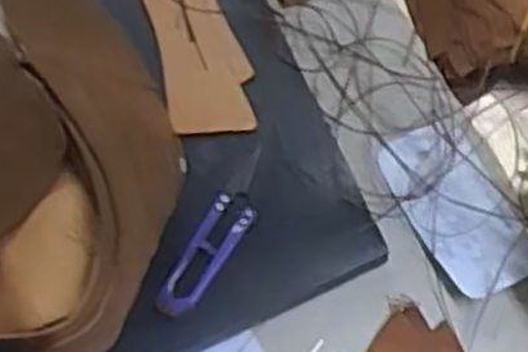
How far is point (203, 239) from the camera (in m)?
0.458
